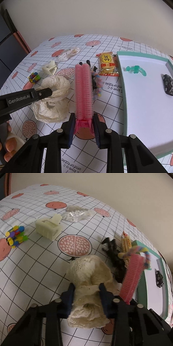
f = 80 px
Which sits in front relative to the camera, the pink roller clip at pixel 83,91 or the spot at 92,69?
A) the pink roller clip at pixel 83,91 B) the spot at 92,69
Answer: A
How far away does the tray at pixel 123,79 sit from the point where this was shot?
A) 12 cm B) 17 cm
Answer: B
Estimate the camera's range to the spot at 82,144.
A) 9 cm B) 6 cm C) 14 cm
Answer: C
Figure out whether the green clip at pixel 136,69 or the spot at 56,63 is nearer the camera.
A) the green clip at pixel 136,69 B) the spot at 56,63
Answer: A
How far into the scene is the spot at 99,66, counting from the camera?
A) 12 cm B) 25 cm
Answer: B
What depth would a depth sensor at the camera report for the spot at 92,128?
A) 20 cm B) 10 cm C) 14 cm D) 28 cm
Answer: B
